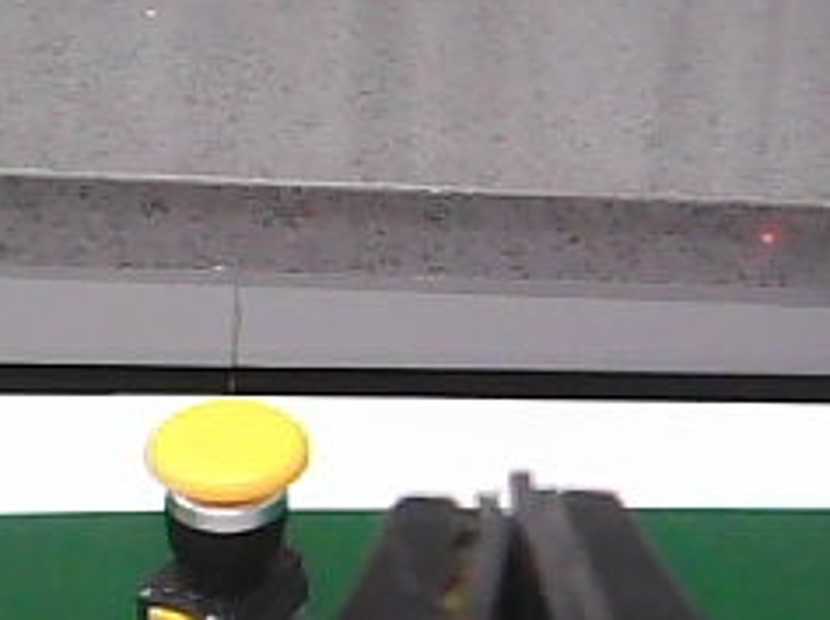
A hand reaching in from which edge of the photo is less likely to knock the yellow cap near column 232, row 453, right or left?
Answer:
right
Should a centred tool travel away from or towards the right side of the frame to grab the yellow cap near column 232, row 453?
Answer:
away from
